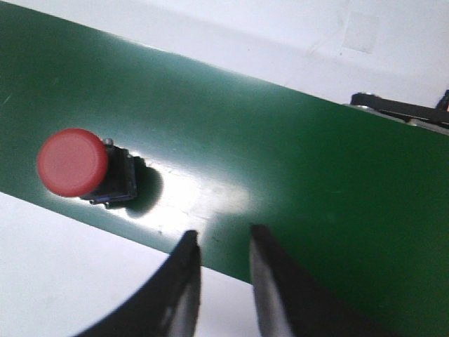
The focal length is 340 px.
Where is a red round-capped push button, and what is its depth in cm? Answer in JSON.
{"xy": [72, 158], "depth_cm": 18.3}
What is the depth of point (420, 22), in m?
0.347
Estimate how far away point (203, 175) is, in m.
0.257
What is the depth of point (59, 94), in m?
0.274
